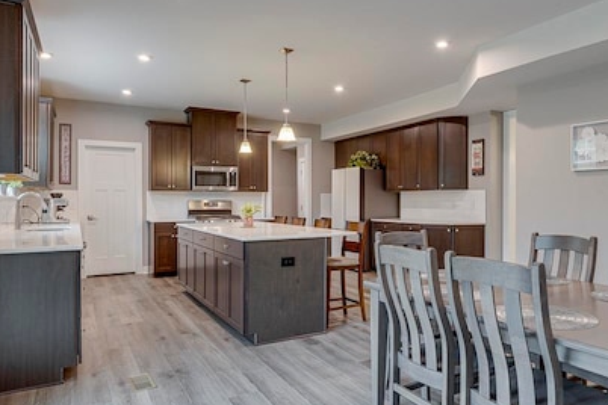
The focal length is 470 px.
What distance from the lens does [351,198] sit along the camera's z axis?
775 cm

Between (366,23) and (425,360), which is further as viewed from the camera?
(366,23)

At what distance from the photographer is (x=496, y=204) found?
613 centimetres

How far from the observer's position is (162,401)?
9.18 ft

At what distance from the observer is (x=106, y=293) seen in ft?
19.9

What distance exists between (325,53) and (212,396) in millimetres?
3410

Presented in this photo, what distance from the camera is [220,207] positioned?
26.1ft

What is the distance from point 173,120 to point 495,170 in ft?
16.6

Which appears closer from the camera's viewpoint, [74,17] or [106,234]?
[74,17]

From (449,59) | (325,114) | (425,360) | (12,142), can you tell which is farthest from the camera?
(325,114)

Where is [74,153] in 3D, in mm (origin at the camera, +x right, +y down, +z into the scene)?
(-3259, -676, 7213)

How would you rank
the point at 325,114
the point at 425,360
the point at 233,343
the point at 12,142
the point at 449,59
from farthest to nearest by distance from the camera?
the point at 325,114 > the point at 449,59 > the point at 233,343 > the point at 12,142 > the point at 425,360

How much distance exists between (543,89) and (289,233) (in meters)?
2.86

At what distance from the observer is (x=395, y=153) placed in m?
7.56

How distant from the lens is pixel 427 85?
5990 mm

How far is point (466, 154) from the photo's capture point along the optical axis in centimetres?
656

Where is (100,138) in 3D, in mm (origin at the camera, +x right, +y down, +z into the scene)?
(-2964, -918, 7382)

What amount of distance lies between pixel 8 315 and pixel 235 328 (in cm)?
178

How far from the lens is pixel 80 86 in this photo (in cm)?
650

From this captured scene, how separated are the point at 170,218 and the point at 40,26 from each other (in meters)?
3.77

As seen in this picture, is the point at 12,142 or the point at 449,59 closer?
the point at 12,142

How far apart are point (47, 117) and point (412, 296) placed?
4451 millimetres

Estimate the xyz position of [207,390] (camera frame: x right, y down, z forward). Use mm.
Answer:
(-596, 1189, 2939)
